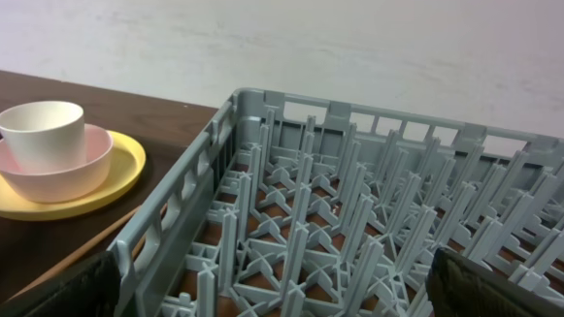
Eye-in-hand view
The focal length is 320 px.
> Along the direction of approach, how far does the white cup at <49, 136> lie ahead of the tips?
8.3 in
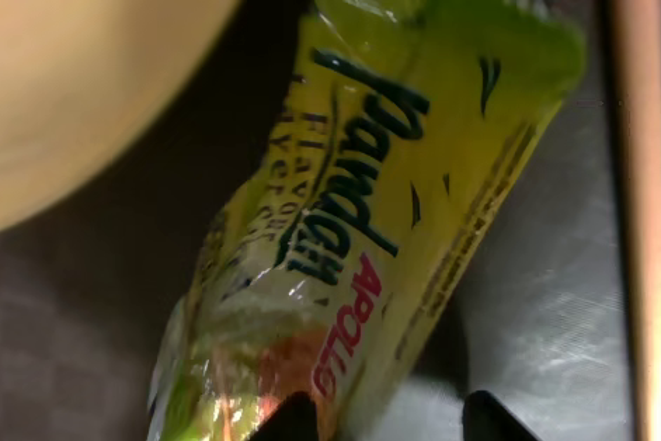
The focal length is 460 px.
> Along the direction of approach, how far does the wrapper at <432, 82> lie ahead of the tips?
0.5 in
